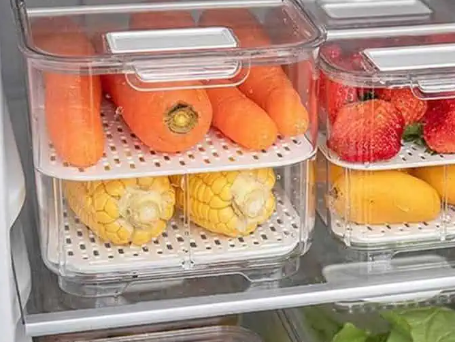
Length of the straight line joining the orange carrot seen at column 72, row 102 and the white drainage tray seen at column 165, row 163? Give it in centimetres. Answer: I'd say 7.4 cm.
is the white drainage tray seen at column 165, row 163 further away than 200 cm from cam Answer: nope
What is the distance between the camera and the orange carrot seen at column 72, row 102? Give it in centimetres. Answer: About 112.5 cm from the camera.
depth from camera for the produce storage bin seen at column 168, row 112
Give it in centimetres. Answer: Maybe 113.4 cm.
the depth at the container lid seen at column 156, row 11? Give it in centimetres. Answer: That's 120.2 cm.
